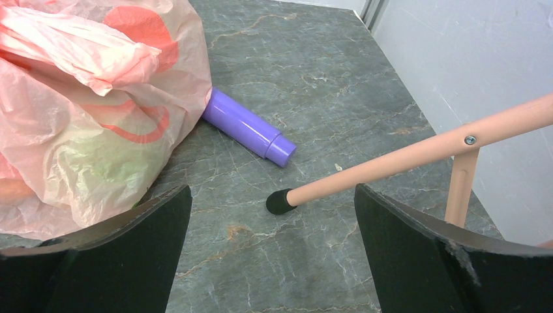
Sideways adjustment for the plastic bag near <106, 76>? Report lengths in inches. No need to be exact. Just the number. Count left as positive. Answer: 3
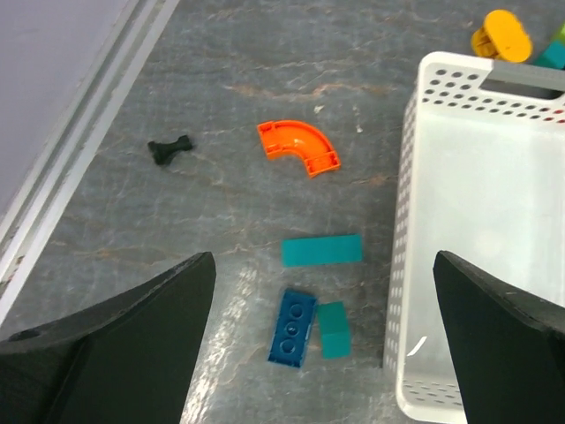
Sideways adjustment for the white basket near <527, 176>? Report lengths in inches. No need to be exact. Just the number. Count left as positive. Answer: -8
